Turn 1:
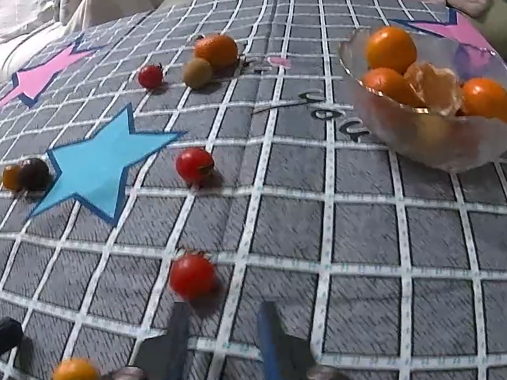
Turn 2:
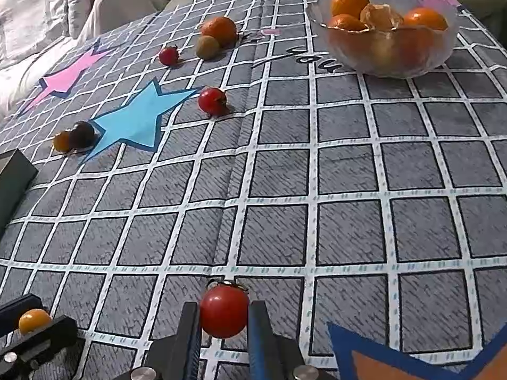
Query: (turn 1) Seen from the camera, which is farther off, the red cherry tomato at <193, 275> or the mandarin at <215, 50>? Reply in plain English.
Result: From the camera's viewpoint, the farther of the red cherry tomato at <193, 275> and the mandarin at <215, 50> is the mandarin.
